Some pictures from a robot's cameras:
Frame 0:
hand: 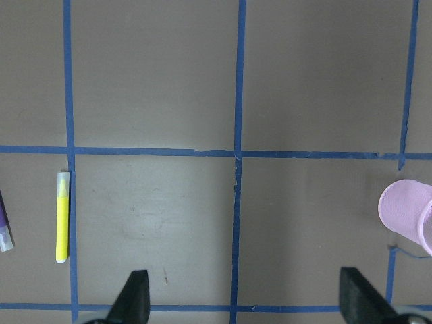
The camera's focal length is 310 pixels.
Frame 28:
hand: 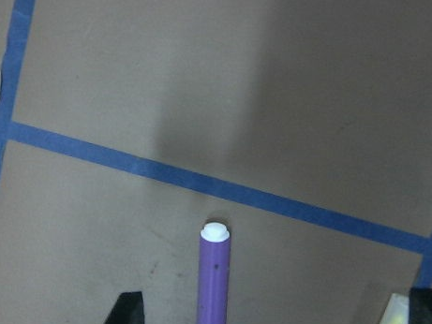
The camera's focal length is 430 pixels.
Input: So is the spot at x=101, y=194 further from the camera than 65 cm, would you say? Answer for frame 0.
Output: no
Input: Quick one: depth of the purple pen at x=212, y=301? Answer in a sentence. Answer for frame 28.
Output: It's 23.5 cm away.
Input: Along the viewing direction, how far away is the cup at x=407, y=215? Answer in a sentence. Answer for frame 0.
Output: It's 39.7 cm away.
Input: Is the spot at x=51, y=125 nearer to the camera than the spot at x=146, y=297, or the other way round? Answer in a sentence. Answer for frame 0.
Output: The spot at x=146, y=297 is closest.
